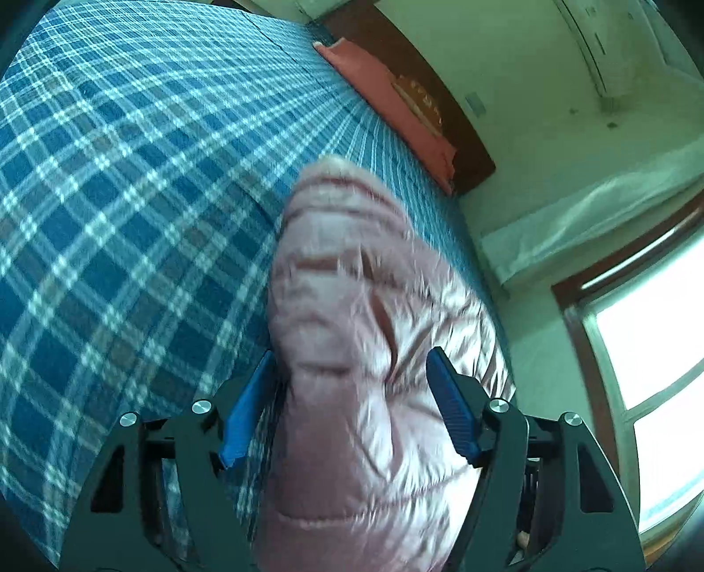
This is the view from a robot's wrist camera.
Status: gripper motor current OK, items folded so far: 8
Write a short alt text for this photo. A gripper reaches over a shiny pink quilted garment on a bed with a blue checked cover.
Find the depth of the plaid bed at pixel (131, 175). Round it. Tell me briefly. Roughly 4 in from the viewpoint.
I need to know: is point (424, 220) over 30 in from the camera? No.
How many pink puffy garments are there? Just one
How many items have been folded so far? 8 items
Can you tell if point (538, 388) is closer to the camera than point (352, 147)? No.
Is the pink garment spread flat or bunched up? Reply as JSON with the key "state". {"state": "bunched up"}
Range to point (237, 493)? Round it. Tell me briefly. 4 in, roughly.
